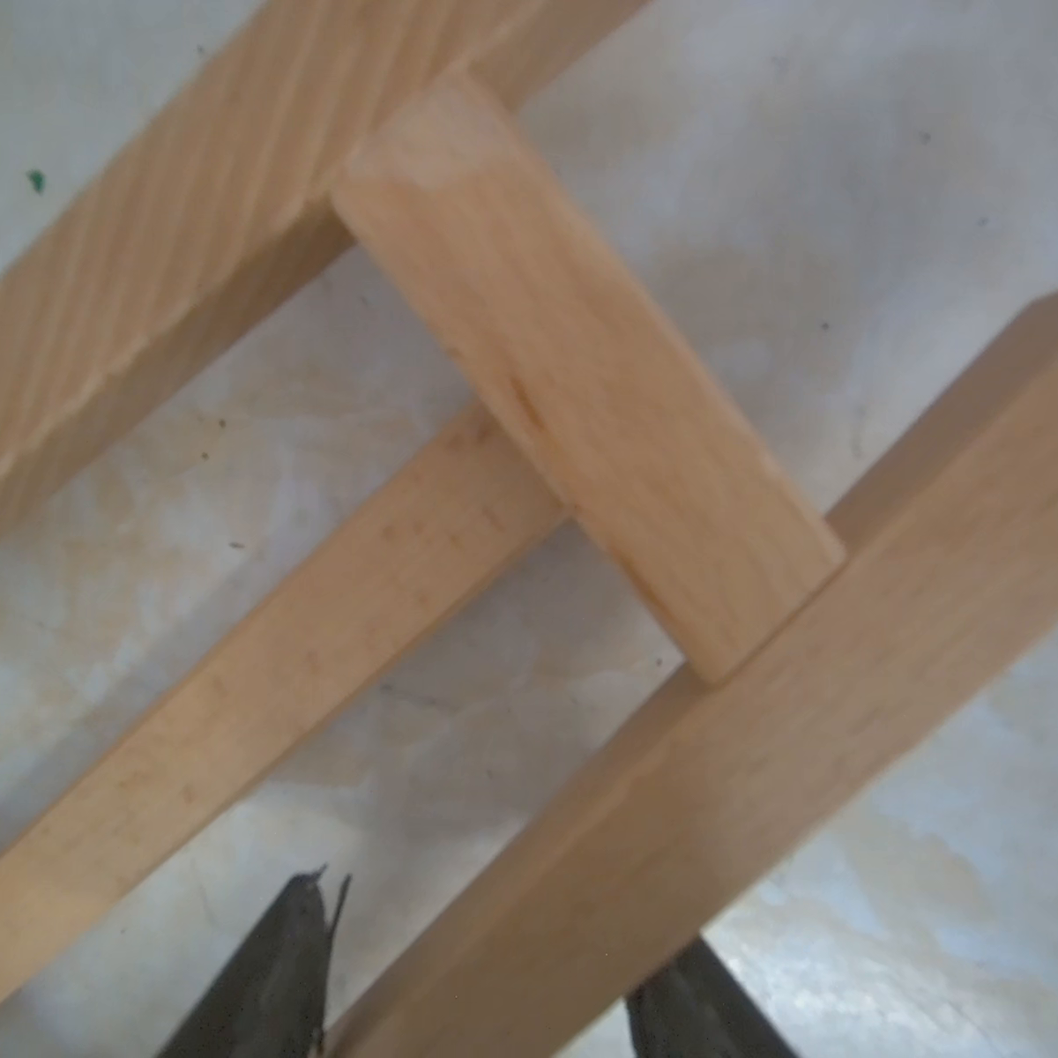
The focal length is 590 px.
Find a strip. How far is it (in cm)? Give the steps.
Position in the image: (586, 372)
Edges: (391, 122), (779, 622)
Size in the image = sqrt((779 - 391)^2 + (622 - 122)^2) = 633 px
Physical size: about 6.3 cm
Distance = focal length * physical size / size in the image = 590 * 6.3 / 633 = 5.9 cm
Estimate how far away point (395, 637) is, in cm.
8.4
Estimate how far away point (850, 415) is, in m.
0.087
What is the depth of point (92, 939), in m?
0.116
